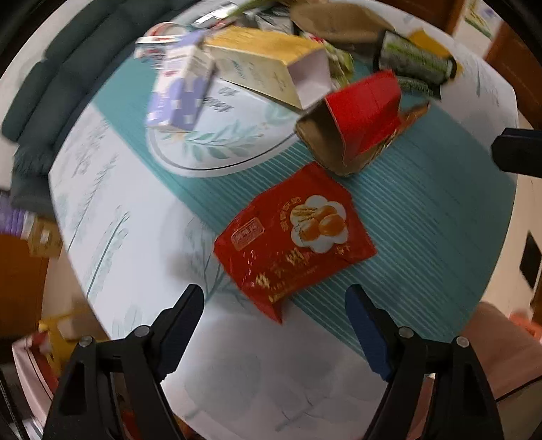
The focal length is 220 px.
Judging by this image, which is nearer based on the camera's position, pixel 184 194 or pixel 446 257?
pixel 446 257

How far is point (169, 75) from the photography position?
0.145 metres

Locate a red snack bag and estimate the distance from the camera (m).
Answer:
[294, 239], 0.128 m

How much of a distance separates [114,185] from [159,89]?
0.382 ft

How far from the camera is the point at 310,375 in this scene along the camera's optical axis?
0.123m

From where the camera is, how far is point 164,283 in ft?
0.519

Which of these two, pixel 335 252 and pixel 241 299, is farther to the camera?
pixel 241 299

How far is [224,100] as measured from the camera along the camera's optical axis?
0.182 meters

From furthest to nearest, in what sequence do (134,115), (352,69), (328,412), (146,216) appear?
(134,115), (146,216), (352,69), (328,412)

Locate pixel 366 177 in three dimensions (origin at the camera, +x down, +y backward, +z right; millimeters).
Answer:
(-31, -143, 68)

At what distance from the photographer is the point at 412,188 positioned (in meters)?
0.134

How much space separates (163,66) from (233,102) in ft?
0.264

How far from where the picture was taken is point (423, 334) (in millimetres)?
112

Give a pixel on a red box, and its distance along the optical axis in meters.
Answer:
[364, 112], 0.111 meters

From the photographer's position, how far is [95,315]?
16.9 centimetres

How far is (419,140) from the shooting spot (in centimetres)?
13.9

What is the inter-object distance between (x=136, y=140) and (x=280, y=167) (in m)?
0.173

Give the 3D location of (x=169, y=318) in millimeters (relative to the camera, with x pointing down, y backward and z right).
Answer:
(42, -79, -44)

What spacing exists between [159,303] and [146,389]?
0.128 m
